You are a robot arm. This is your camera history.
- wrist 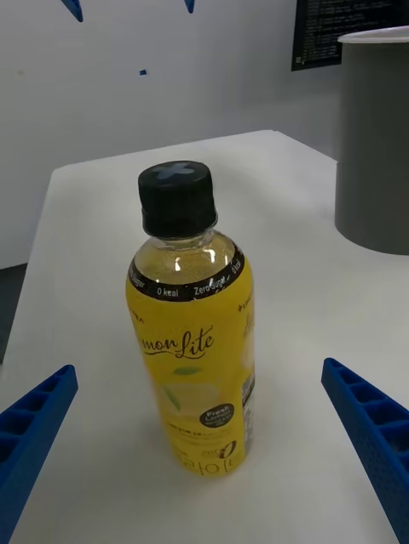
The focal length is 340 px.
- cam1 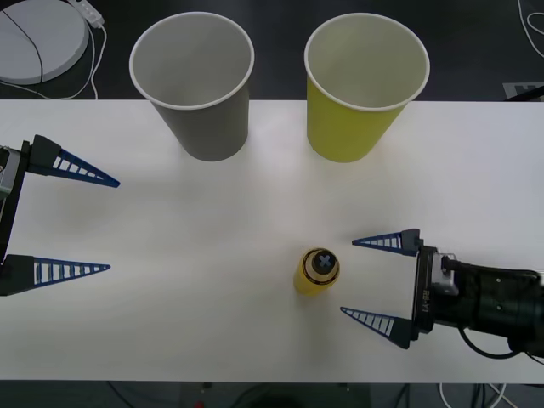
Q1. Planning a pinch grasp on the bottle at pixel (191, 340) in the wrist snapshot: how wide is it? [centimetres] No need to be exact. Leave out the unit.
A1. 6

